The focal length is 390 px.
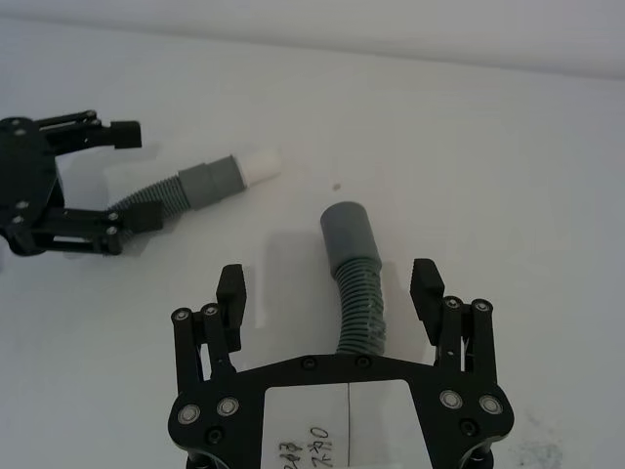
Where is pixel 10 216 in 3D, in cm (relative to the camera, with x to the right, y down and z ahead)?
(-14.3, -0.9, 17.9)

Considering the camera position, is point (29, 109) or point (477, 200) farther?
point (29, 109)

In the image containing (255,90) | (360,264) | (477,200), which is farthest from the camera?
(255,90)

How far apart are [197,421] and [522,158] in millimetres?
246

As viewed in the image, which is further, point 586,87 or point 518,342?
point 586,87

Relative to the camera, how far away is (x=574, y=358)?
0.594 ft

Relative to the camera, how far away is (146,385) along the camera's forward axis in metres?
0.192

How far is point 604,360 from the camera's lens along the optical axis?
179 mm

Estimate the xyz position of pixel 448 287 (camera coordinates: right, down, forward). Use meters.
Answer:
(0.072, 0.029, 0.206)

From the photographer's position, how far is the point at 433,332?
0.501 feet

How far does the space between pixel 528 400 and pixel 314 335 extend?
0.338 feet

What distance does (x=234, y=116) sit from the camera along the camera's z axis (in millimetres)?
299

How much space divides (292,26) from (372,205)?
0.200 metres

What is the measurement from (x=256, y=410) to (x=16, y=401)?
6.59 inches

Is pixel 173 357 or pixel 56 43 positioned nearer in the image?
pixel 173 357

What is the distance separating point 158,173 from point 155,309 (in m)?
0.105

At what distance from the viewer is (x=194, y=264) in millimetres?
228

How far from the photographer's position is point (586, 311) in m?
0.193

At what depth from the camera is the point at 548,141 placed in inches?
10.15

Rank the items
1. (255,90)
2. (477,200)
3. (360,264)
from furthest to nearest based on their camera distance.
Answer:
1. (255,90)
2. (477,200)
3. (360,264)

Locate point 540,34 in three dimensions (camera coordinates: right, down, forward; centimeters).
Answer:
(17.3, -15.3, 29.1)

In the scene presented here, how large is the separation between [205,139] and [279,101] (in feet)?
0.217

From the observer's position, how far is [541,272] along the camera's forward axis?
20.6 cm
